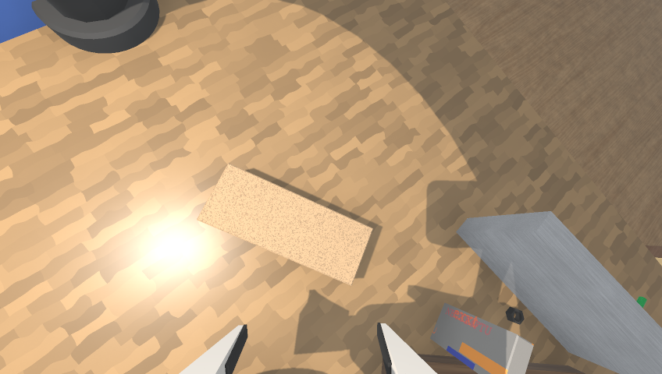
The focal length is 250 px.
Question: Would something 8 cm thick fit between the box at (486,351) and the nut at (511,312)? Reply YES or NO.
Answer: NO

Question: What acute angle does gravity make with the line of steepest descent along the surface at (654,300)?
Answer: 90 deg

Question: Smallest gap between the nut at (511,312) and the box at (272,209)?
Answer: 16 cm

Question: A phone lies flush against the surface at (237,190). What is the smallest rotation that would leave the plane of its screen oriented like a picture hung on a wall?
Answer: 90 deg

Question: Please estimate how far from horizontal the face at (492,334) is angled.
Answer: 90 deg

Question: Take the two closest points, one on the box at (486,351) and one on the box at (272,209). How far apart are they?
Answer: 10 cm

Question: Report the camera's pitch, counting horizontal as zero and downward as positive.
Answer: 75 deg

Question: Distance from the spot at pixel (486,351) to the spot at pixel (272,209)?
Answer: 18 cm

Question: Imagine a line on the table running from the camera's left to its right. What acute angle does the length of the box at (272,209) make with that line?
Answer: 23 deg

